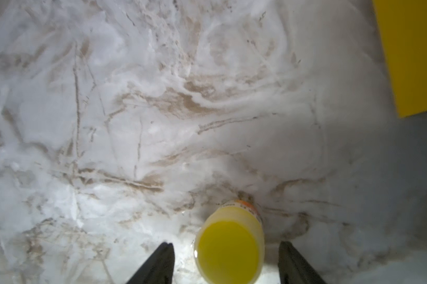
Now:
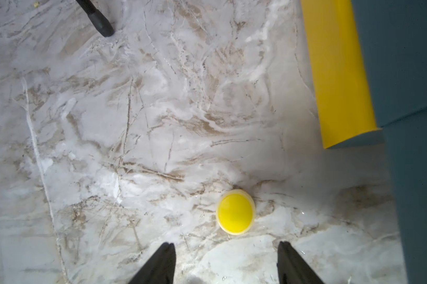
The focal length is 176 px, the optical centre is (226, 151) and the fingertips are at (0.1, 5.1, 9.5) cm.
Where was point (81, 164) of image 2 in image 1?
[27, 176]
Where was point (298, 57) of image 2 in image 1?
out of view
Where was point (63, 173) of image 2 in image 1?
[8, 191]
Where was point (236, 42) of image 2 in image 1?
out of view
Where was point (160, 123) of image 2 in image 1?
[121, 106]
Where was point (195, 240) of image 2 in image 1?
[188, 278]
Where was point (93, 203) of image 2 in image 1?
[49, 229]
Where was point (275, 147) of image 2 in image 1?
[303, 124]
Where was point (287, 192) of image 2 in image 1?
[330, 199]
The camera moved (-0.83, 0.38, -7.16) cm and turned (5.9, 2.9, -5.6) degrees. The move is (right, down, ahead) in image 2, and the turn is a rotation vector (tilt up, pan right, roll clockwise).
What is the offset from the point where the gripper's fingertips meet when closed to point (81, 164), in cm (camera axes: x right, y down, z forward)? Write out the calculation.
Match in image 1: (27, 176)
Lens distortion: small
With the camera's turn undone = (27, 176) rotated by (-5.9, -2.9, 5.6) degrees = (0, 175)
Shift in x = 0 − 81 = -81 px
Pixels from centre = 0 − 226 = -226 px
Depth = (focal length × move right − pixels from centre × move ahead) ÷ shift = (176 × (-0.83) − (-226) × (-7.16)) ÷ (-81) = (-146.08 − 1618.16) ÷ (-81) = -1764.24 ÷ (-81) = 21.8 cm
Right of the camera = (x − centre x) × depth ÷ focal length = (81 − 226) × 21.8 ÷ 176 = -18.0 cm
Down from the camera = (y − centre y) × depth ÷ focal length = (164 − 151) × 21.8 ÷ 176 = 1.6 cm
From the fingertips = (right, down, depth) − fingertips = (-18.0, 1.6, 21.8) − (0.1, 5.1, 9.5) = (-18.1, -3.5, 12.3) cm
If I closed now, would that point be between the fingertips? no
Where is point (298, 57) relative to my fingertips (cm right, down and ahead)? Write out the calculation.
Match in image 1: out of view, so can't triangulate
Depth ≈ 19.1 cm
Right of the camera ≈ 7.8 cm
Down from the camera ≈ -9.5 cm
From the fingertips = (right, down, depth) − fingertips = (7.8, -9.5, 19.1) − (0.1, 5.1, 9.5) = (7.7, -14.6, 9.6) cm
If I closed now, would that point be between the fingertips? no
